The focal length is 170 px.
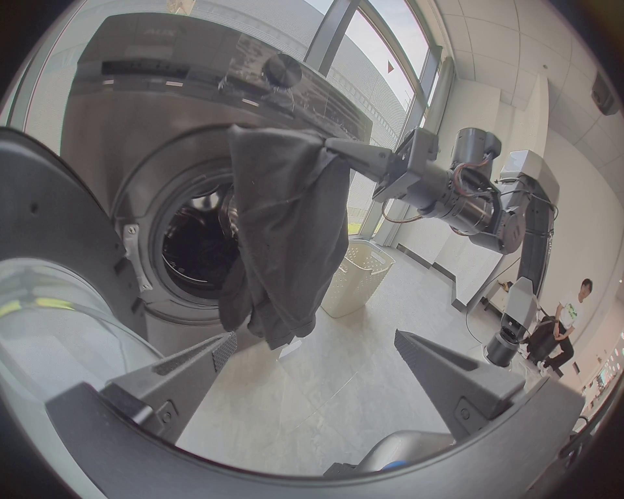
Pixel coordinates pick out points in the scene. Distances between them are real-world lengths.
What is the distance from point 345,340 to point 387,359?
0.799 ft

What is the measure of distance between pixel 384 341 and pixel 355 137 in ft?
3.123

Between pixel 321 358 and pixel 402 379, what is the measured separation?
0.425 metres

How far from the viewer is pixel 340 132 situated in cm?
31.1

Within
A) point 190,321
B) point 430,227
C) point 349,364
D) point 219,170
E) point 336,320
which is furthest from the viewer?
point 430,227

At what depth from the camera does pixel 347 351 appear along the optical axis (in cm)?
70.9

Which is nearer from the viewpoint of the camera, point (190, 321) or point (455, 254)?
point (190, 321)

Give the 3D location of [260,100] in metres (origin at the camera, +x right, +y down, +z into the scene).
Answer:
(-0.075, -0.218, 0.191)

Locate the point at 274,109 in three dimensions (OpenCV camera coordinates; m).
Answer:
(-0.058, -0.218, 0.213)

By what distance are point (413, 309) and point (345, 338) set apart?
74.6 centimetres

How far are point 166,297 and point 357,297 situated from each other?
0.811 meters

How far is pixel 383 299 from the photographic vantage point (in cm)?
117.9

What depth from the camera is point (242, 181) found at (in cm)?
12.9

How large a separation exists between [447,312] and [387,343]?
1.014 m

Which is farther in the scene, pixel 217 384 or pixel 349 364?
pixel 349 364

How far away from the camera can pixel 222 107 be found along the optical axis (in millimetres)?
169

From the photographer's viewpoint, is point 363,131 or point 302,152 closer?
point 302,152

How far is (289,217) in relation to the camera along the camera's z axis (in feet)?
0.507

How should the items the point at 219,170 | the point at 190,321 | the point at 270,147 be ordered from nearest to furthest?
the point at 270,147, the point at 219,170, the point at 190,321

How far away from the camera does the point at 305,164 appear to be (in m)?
0.146

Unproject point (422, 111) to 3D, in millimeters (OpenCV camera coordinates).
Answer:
(1360, -1688, 1472)

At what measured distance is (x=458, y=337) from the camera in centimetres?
99.5

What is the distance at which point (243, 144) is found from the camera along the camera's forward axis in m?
0.119
